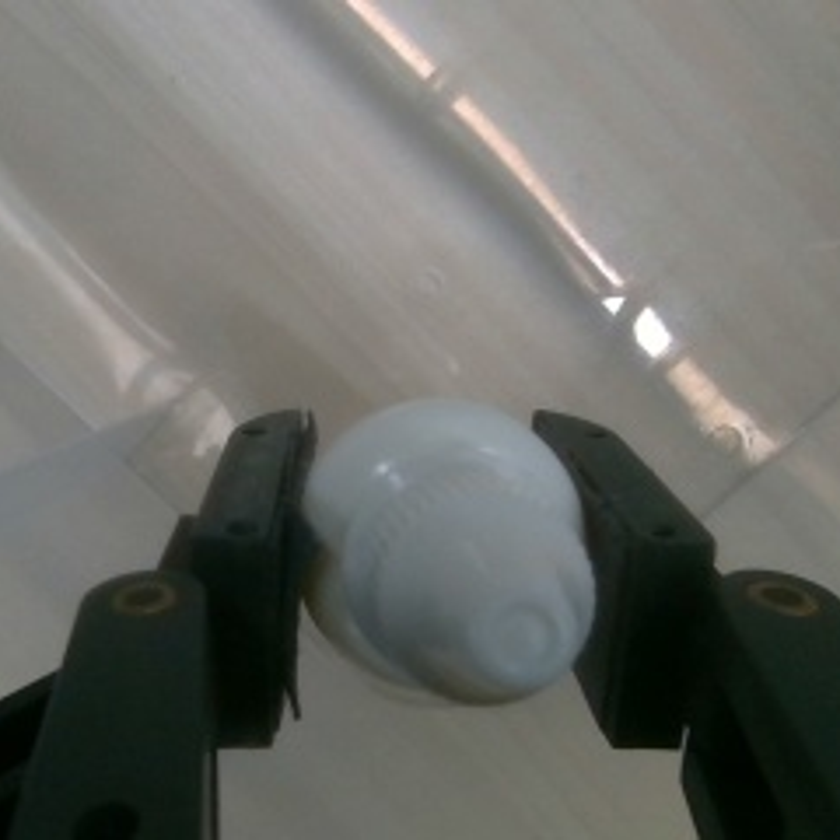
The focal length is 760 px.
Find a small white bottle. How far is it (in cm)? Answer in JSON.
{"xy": [453, 579], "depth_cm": 7.1}
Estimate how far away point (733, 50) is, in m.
0.139
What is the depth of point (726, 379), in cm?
14.9
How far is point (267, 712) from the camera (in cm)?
7.6
